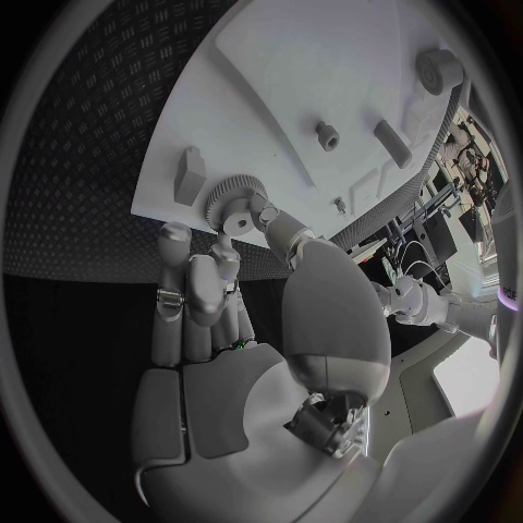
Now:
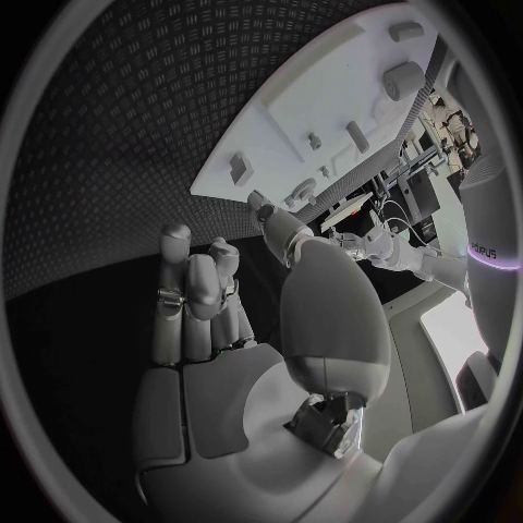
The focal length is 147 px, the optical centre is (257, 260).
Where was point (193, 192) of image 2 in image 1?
[137, 211]
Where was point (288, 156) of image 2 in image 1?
[286, 170]
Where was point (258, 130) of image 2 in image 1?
[224, 109]
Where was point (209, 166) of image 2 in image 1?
[150, 171]
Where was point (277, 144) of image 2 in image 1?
[264, 143]
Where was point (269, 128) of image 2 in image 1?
[245, 107]
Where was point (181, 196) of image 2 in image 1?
[126, 215]
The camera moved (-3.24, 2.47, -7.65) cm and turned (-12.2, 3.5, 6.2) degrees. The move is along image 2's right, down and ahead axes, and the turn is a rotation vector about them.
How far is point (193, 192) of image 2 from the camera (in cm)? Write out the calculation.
In image 1: (137, 211)
Lens distortion: too large to triangulate
Depth ≈ 15.7 cm
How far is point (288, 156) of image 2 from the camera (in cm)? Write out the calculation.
In image 1: (286, 170)
Lens distortion: too large to triangulate
Depth ≈ 18.3 cm
